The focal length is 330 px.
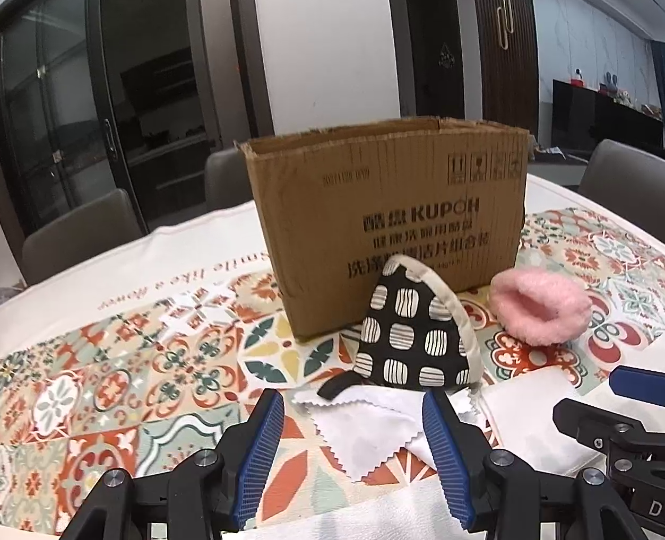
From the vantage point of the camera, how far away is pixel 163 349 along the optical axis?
0.940 ft

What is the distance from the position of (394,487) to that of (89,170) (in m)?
1.839

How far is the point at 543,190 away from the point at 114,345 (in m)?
0.757

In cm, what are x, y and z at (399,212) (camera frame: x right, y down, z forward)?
(4.9, -4.3, 23.5)

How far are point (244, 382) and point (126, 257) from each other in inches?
17.84

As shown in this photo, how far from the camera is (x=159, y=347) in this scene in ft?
0.955

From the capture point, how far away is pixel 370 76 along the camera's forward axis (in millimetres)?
1300

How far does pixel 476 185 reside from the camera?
0.786 ft

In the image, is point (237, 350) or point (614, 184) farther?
point (614, 184)

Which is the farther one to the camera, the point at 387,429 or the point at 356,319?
the point at 356,319

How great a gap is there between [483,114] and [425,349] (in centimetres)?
274.3

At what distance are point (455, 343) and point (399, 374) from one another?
43 mm

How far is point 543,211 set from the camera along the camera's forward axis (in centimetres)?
45.6

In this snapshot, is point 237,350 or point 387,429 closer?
point 387,429

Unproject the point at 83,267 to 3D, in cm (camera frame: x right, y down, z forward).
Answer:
(-53.6, -2.6, 55.4)

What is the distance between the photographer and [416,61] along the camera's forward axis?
9.841 feet

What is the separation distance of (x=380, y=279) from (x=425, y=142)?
105mm

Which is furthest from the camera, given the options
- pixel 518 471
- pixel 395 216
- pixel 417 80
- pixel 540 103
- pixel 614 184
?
pixel 417 80

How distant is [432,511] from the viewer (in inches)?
5.31

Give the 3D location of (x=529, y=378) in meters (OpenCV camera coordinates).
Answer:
(0.143, 0.075, 0.196)

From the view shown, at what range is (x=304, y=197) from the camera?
210 millimetres

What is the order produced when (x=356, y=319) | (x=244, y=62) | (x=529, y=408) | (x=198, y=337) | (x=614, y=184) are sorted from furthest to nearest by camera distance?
(x=244, y=62) → (x=614, y=184) → (x=198, y=337) → (x=356, y=319) → (x=529, y=408)

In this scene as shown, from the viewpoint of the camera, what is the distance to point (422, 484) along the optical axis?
0.150m
